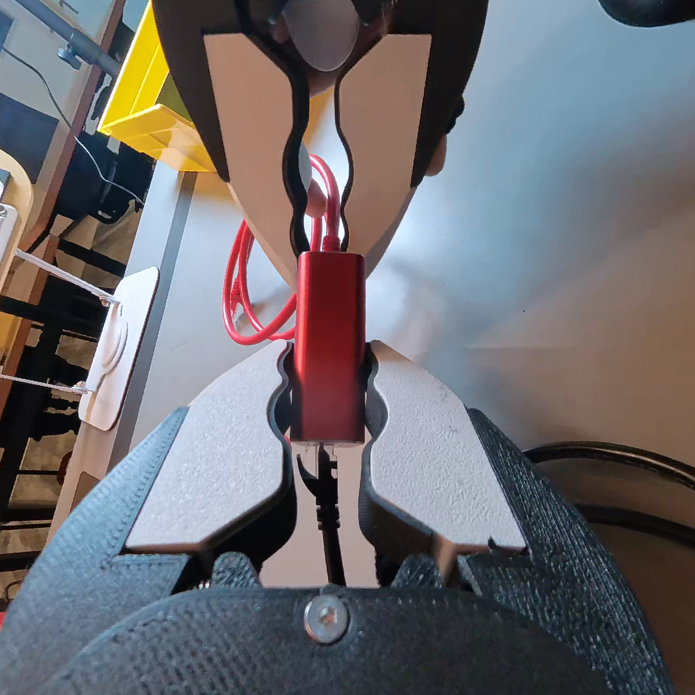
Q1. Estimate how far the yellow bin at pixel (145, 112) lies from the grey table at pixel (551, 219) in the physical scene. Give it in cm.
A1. 33.9 cm

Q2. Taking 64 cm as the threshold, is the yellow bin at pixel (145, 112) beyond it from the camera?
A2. nope

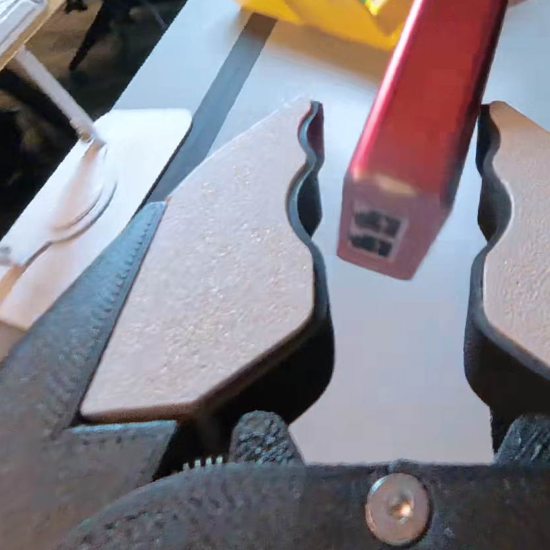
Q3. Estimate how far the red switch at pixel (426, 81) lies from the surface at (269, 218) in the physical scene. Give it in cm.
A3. 5.1 cm

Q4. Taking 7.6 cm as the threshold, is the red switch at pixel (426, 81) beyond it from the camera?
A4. yep

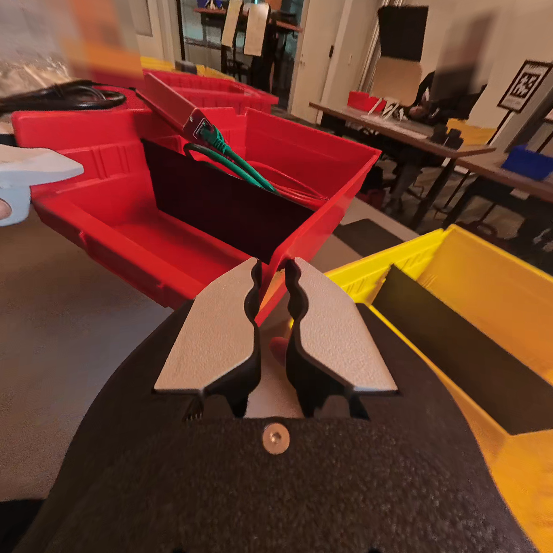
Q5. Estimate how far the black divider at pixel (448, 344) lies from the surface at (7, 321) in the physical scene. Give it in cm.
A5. 47.0 cm

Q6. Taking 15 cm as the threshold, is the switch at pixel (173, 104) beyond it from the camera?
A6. yep

